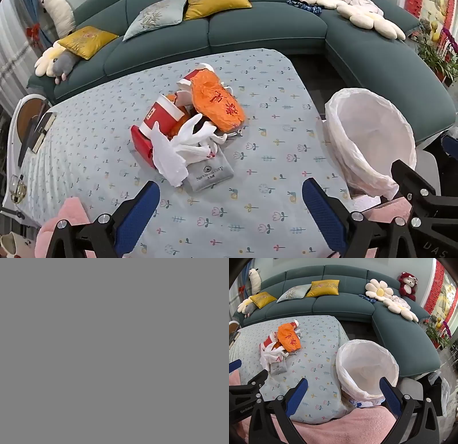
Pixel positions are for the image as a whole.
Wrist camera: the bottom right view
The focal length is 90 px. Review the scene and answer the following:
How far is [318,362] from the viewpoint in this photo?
0.33 meters

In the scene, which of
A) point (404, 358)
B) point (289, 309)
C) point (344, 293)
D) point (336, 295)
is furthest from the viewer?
point (344, 293)

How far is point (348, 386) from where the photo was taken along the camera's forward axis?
0.26 meters

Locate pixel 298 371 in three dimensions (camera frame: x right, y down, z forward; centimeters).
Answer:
(-17.0, 6.6, 29.6)

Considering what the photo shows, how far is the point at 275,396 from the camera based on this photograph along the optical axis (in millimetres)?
220

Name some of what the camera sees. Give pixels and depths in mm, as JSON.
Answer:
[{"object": "thin white plastic bag", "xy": [366, 361], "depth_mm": 475}]

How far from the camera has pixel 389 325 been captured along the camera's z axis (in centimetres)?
67.0

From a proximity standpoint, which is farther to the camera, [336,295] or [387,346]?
[336,295]

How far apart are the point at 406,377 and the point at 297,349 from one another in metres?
0.70

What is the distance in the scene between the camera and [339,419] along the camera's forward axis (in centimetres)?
20.5

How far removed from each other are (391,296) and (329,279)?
41.57 inches

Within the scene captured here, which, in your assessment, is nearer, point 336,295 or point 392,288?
point 336,295

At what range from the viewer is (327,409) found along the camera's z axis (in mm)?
232

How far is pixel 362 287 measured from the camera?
3.610 feet

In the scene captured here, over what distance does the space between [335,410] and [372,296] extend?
1427 mm

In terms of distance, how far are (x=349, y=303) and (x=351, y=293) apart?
0.46 m

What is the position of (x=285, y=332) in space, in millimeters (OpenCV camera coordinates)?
(-252, -94, 312)

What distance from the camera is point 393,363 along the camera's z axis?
34.2cm
